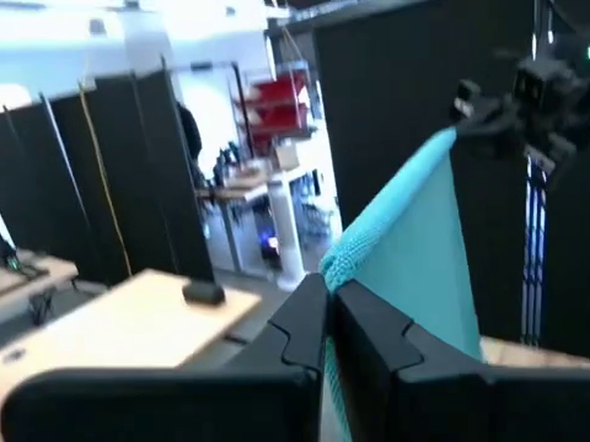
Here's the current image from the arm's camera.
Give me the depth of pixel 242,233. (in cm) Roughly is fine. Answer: The camera is 425cm from pixel 242,233.
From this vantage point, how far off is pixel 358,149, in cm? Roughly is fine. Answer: 171cm or so.
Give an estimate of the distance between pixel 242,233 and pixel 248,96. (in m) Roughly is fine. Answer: Approximately 1.47m.
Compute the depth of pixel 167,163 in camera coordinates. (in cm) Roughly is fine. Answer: It's about 265cm away.
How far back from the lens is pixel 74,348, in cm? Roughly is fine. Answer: 148cm.
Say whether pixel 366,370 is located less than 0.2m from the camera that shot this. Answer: yes
